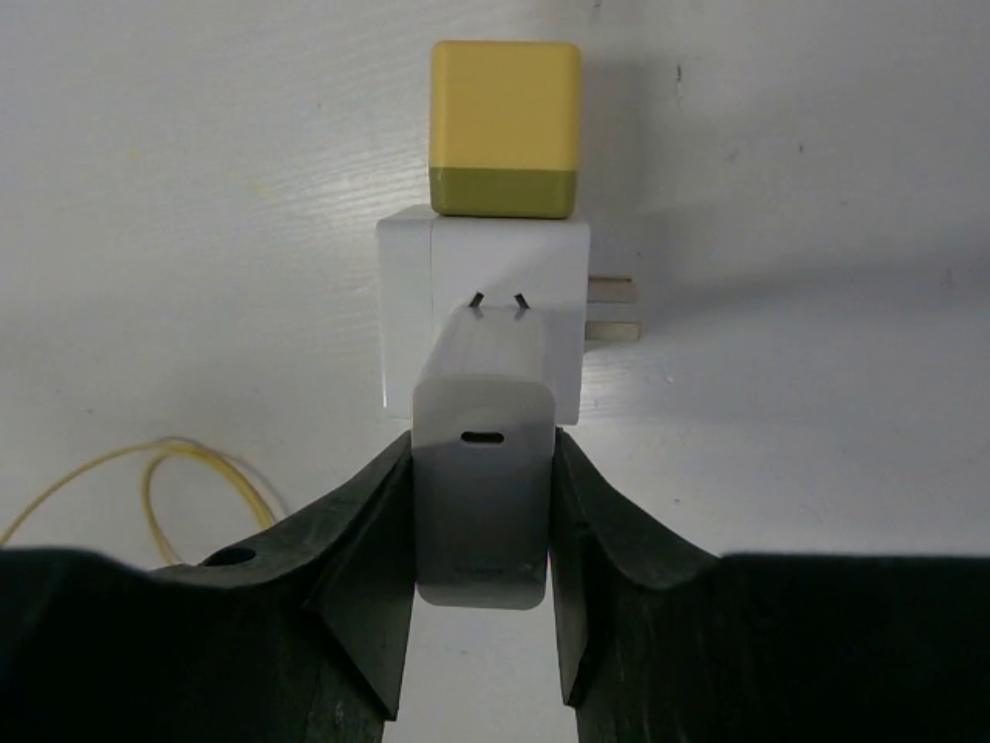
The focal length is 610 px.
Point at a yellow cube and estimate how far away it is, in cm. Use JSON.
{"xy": [506, 127], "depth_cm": 15.9}
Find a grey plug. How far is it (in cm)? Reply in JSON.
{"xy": [483, 519], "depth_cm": 12.6}
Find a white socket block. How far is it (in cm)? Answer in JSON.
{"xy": [415, 332], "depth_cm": 17.1}
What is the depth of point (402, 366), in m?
0.174
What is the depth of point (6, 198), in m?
0.306
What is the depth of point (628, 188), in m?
0.205
